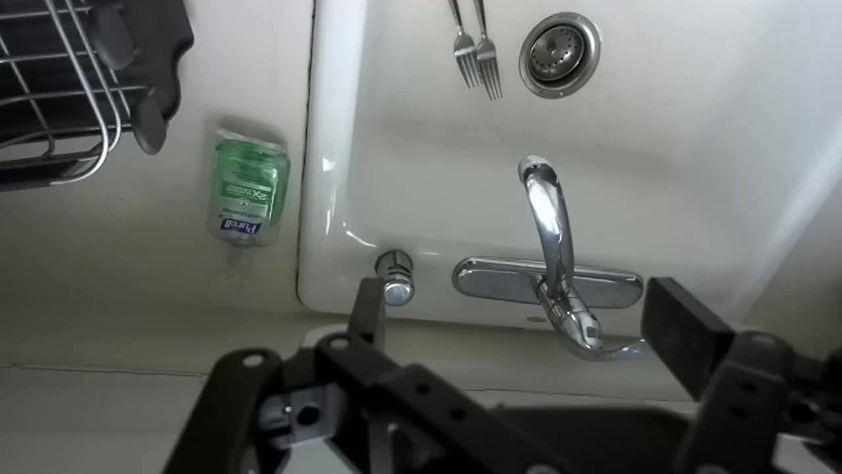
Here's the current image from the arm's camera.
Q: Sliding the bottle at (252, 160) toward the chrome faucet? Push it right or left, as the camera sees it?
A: Right.
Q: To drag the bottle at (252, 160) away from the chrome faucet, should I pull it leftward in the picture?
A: Yes.
